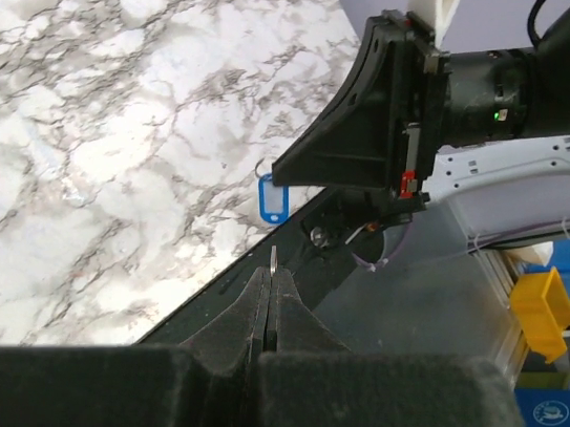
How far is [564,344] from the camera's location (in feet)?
2.82

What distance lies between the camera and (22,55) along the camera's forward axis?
424 mm

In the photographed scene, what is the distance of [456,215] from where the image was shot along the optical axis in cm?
85.1

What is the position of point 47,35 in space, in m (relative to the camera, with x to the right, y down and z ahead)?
(-0.253, -0.190, 0.443)

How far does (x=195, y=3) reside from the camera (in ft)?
1.87

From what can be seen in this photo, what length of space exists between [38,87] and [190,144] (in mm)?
169

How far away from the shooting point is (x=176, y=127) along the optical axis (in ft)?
1.68

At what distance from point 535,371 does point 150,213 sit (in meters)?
2.65

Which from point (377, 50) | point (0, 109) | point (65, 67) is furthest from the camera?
point (65, 67)

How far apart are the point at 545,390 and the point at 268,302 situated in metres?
2.57

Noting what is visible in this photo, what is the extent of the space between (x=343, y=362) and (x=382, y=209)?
54.7 centimetres

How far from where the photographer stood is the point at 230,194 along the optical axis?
53.7 centimetres

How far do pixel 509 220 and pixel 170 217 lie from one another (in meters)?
0.66

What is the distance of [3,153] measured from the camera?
395mm

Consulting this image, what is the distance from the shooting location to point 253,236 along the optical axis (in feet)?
1.78

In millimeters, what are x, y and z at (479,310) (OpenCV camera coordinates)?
(401, 199, 832)

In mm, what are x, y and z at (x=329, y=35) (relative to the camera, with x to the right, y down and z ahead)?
(77, -313, 729)

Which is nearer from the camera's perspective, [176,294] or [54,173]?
[54,173]

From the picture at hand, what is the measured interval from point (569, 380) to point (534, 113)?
2.57 m

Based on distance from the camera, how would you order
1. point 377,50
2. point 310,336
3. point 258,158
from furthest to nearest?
point 258,158 → point 377,50 → point 310,336

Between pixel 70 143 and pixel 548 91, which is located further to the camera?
pixel 70 143

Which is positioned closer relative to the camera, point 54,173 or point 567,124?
point 567,124

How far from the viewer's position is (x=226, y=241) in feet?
1.70
